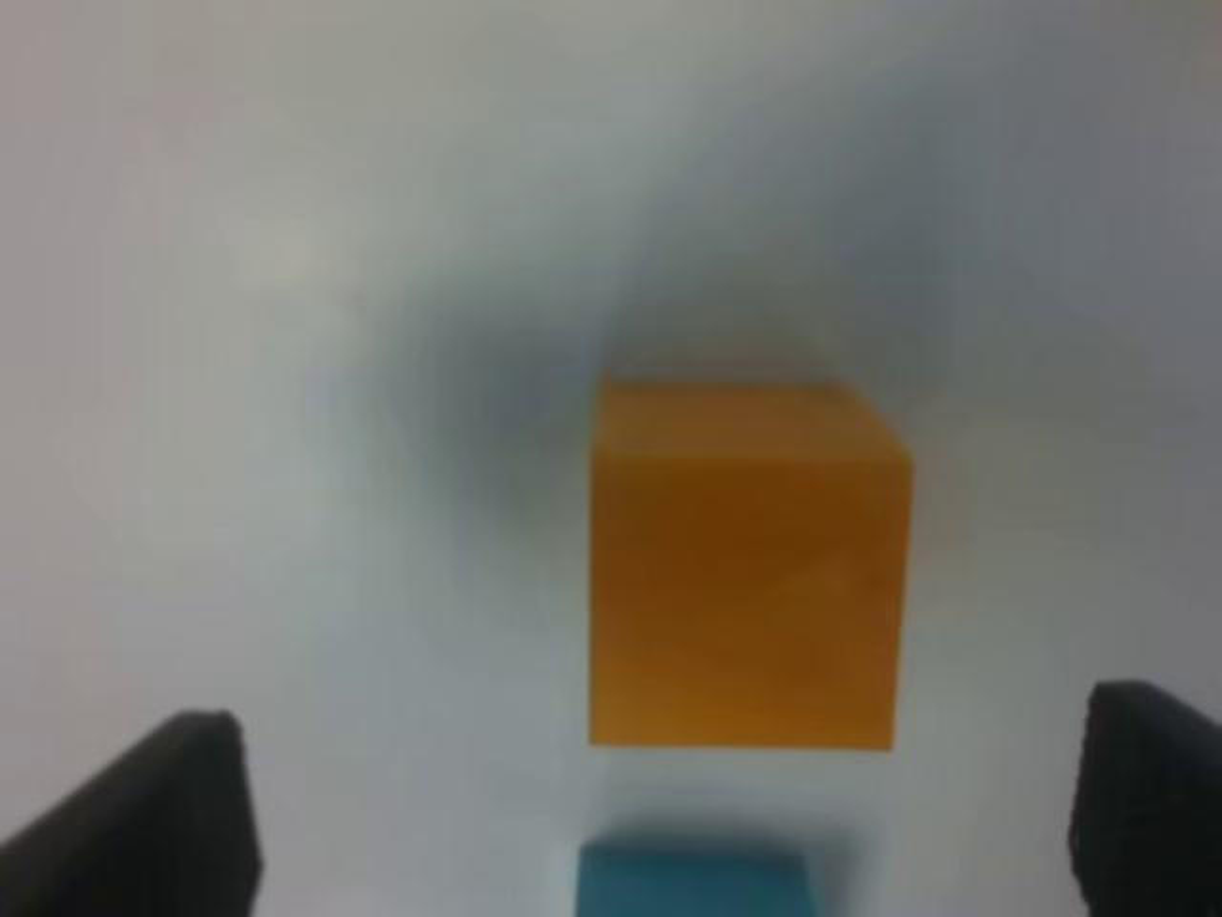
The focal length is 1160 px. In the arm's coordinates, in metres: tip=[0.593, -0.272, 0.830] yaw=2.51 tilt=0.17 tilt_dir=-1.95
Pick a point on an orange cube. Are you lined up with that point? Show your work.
Orange cube: pixel (749, 514)
Spot straight below the gripper: (636, 627)
Offset right in the picture: about 0.015 m
Offset up in the picture: about 0.016 m
Picture right, in the arm's axes = (cos(yaw), sin(yaw)) = (cos(2.51), sin(2.51)) = (-0.807, 0.590)
Picture up, in the arm's axes = (-sin(yaw), cos(yaw)) = (-0.590, -0.807)
Move = offset right * picture right + offset up * picture up = 0.015 * (-0.807, 0.590) + 0.016 * (-0.590, -0.807) = (-0.022, -0.004) m
Target = tip + move = (0.593, -0.272) + (-0.022, -0.004) = (0.571, -0.276) m
Length of the move = sqrt((-0.022)^2 + (-0.004)^2) = 0.022 m
Lined up (within 0.02 m)? 0.022 >= 0.02, so no
